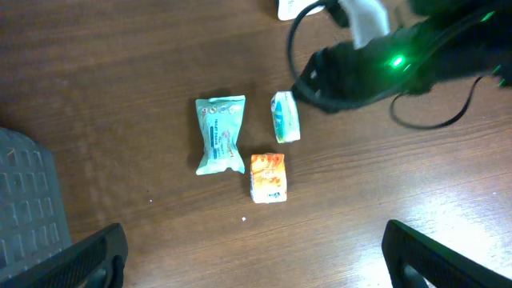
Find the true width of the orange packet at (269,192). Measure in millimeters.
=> I'd estimate 55 mm.
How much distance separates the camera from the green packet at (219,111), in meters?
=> 0.39 m from the camera.
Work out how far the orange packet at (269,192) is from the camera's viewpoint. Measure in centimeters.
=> The camera is 40 cm from the orange packet at (269,192).
